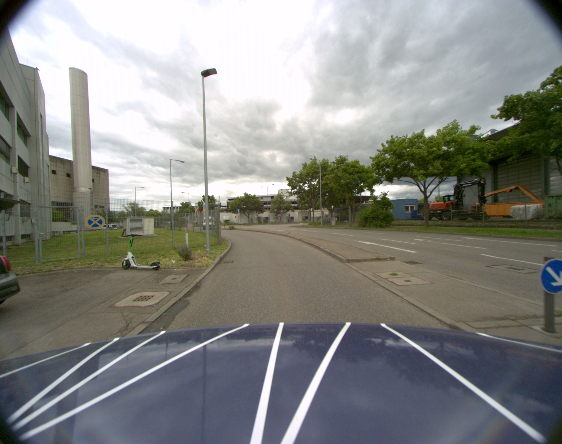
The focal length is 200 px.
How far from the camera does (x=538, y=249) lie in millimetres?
8638

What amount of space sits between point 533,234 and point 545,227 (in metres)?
4.02

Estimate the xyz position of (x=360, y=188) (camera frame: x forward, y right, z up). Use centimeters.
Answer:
(2587, 1028, 470)

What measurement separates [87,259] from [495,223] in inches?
1075

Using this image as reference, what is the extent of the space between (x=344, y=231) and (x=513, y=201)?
23.2 meters

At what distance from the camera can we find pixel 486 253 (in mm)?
8116

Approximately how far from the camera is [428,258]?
24.7ft

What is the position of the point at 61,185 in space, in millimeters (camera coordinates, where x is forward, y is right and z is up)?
(77915, -87074, 15470)

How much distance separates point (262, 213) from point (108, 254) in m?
62.6

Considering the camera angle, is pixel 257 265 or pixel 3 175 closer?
pixel 257 265

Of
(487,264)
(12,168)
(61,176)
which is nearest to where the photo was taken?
(487,264)

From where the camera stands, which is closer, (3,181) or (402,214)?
(3,181)

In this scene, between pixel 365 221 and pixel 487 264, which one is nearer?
pixel 487 264

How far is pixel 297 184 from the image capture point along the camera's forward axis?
35.5 m

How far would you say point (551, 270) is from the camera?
565 cm

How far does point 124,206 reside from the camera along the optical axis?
8.64 metres

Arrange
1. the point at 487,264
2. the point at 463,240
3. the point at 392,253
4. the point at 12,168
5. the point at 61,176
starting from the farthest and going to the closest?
the point at 61,176, the point at 12,168, the point at 463,240, the point at 392,253, the point at 487,264

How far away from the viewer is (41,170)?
22374 millimetres

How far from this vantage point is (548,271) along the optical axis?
18.5 feet

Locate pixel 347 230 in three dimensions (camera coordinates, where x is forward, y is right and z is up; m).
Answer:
(23.33, 7.69, -0.79)

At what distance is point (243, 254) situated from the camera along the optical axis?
1004cm

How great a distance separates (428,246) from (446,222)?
1508cm

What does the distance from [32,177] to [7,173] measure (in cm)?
947
